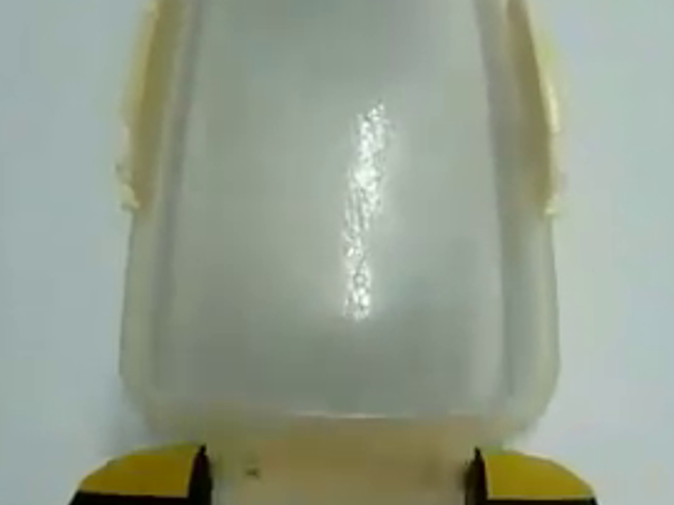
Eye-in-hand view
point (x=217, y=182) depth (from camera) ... 142 millimeters.
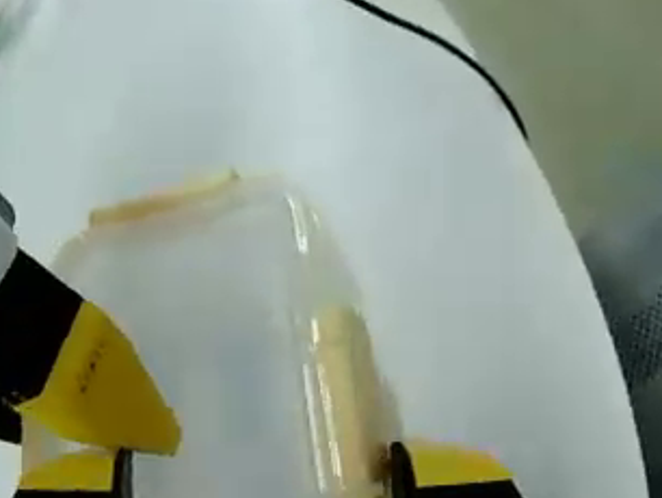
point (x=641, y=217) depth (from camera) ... 167 millimeters.
